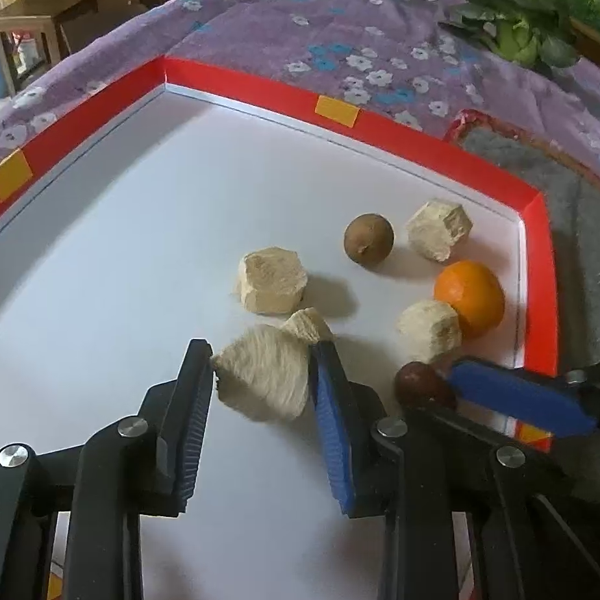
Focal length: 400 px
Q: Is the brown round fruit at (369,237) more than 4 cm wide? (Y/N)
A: N
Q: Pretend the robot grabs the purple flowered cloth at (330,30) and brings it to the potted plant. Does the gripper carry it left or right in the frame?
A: Right
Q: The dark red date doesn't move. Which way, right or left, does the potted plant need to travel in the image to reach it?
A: Left
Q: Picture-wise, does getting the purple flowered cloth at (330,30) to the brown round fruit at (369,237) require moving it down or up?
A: Down
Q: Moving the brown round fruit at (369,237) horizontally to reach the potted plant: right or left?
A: Right
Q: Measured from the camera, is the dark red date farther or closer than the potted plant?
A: Closer
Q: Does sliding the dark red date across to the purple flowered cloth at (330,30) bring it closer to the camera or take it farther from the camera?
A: Farther
